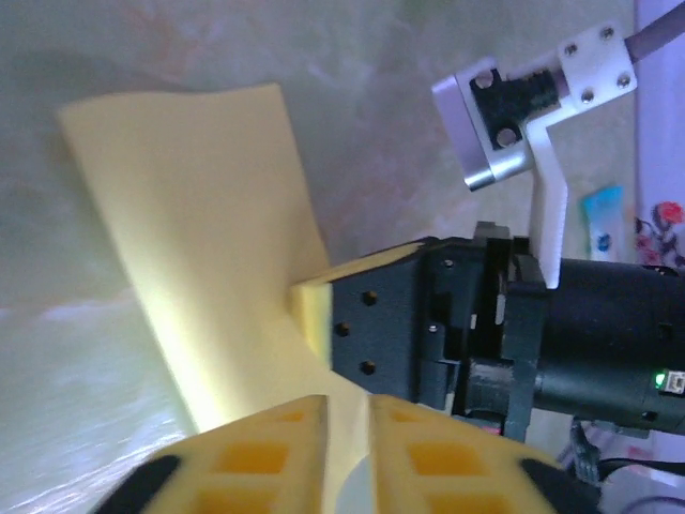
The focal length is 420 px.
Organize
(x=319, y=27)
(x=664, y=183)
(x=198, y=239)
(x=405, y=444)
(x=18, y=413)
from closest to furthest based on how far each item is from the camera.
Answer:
(x=405, y=444), (x=18, y=413), (x=198, y=239), (x=319, y=27), (x=664, y=183)

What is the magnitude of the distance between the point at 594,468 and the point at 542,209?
41.0 cm

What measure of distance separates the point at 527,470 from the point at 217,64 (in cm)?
17.1

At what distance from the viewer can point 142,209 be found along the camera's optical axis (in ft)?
0.503

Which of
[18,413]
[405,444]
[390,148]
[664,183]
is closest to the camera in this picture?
[405,444]

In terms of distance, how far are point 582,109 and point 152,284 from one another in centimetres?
15.4

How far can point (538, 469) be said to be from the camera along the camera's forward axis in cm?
6.1

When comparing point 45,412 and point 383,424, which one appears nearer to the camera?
point 383,424

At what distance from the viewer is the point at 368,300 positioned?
157 mm

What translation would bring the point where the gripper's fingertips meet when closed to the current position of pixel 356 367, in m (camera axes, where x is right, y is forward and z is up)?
(0.005, 0.068, -0.013)

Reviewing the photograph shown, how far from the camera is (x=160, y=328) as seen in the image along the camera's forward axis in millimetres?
160

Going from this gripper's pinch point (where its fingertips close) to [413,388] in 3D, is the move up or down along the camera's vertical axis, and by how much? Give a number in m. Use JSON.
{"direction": "down", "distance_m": 0.020}

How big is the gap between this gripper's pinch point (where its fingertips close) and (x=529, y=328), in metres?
0.054

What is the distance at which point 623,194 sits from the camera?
0.464 m

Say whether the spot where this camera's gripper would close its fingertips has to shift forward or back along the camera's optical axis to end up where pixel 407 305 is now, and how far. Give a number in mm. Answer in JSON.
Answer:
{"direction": "forward", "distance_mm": 54}

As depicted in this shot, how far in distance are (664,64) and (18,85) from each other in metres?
0.623

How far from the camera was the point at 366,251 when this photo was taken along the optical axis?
0.225 meters

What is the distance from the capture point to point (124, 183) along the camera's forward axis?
0.149 meters

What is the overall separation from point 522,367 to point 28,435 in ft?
0.511

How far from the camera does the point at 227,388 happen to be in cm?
17.8

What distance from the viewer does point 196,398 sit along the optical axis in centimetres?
17.0

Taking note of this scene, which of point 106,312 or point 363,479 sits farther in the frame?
point 363,479

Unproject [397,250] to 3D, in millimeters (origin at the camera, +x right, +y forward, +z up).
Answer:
(24, 180, 3)

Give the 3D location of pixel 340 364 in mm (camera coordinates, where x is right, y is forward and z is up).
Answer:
(-1, 165, -42)

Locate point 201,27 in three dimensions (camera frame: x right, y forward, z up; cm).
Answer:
(-5.5, 16.3, 9.0)

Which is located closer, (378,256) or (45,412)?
(45,412)

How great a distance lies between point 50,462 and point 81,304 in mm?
53
